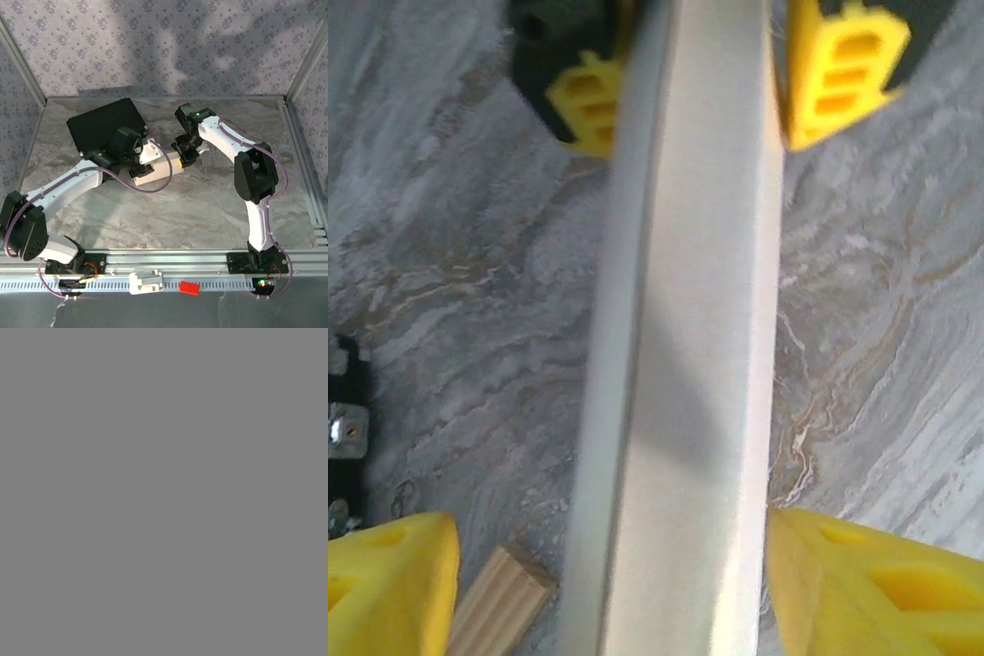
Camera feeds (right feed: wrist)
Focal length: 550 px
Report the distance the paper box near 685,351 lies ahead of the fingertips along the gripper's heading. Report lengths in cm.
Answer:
1.0
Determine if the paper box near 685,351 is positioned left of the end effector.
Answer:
No.
